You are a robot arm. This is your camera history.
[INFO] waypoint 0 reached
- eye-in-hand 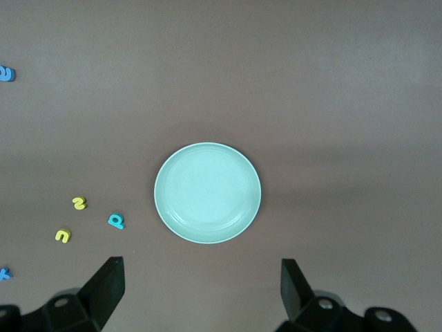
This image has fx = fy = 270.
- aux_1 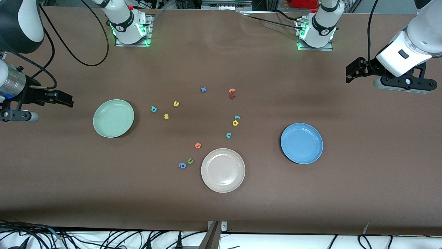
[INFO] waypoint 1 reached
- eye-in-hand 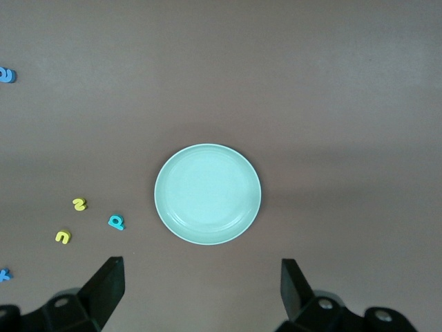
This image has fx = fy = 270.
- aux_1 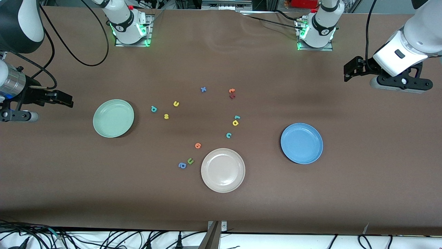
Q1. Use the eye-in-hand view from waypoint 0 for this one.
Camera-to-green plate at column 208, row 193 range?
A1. Roughly 51.8 cm

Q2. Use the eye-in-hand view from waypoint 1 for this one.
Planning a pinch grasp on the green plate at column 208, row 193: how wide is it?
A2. Roughly 19.9 cm

